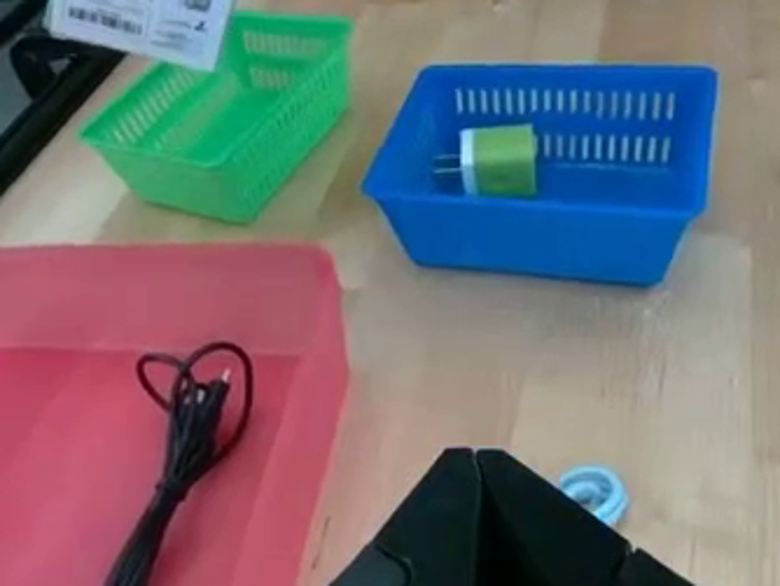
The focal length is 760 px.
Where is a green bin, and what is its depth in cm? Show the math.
Position in the image: (216, 115)
Opposite edges: (143, 198), (325, 16)
Apparent size = sqrt((325 - 143)**2 + (198 - 16)**2) = 257 px
Physical size ~ 16.4 cm
Depth = focal length * physical size / apparent size = 760 * 16.4 / 257 = 48.5 cm
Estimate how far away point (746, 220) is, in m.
0.38
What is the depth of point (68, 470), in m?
0.35
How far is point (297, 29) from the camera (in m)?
0.49
